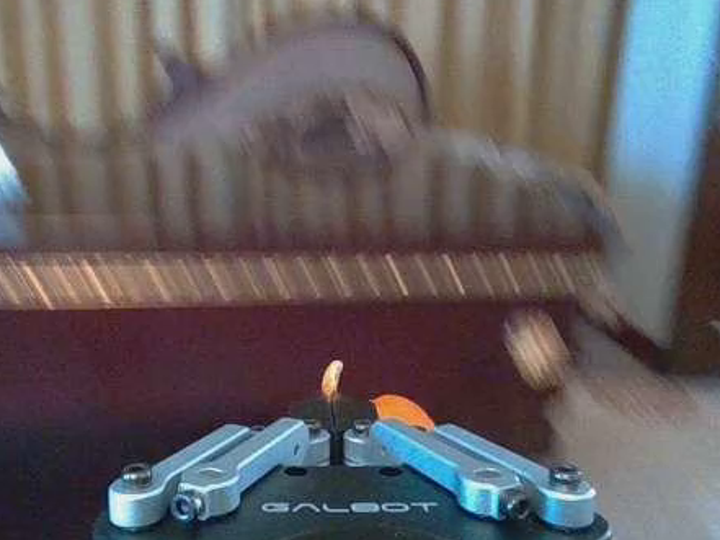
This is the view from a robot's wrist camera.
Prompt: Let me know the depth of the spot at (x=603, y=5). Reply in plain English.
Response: The spot at (x=603, y=5) sits about 2.47 m away.

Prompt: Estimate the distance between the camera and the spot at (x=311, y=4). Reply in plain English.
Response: 2.36 m or so.

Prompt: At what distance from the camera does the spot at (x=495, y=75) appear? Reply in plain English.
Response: Approximately 2.54 m.

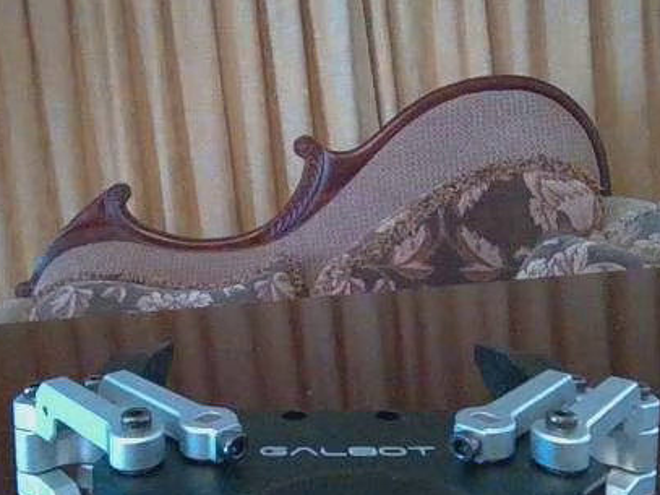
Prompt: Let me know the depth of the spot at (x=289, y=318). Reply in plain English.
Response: The spot at (x=289, y=318) sits about 0.56 m away.

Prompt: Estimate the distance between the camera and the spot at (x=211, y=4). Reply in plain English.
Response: 2.21 m or so.

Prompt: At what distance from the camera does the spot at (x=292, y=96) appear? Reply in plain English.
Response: Approximately 2.24 m.

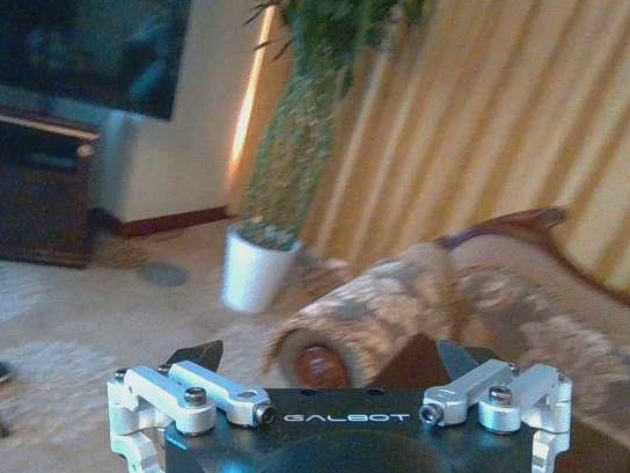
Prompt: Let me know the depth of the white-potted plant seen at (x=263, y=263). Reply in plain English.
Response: The white-potted plant seen at (x=263, y=263) sits about 2.00 m away.

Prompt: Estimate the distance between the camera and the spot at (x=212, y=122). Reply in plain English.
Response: 2.59 m or so.

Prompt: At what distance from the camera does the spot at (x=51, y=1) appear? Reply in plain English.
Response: Approximately 1.66 m.

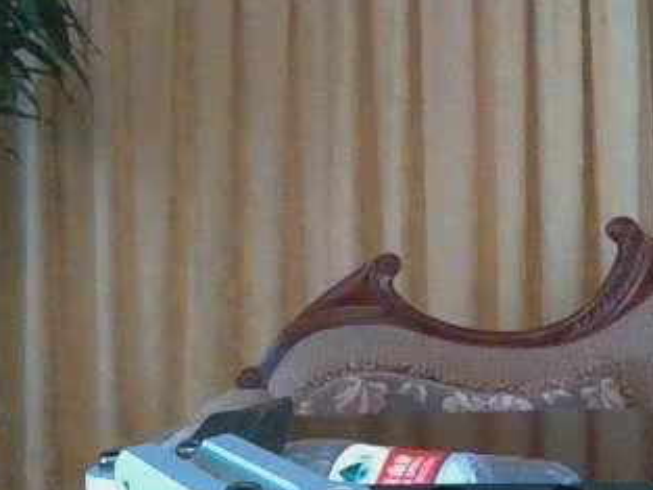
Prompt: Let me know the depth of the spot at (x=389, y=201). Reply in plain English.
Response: The spot at (x=389, y=201) sits about 2.43 m away.

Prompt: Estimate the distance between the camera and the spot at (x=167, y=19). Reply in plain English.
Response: 2.48 m or so.

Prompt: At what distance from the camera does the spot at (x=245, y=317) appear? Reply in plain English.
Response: Approximately 2.51 m.

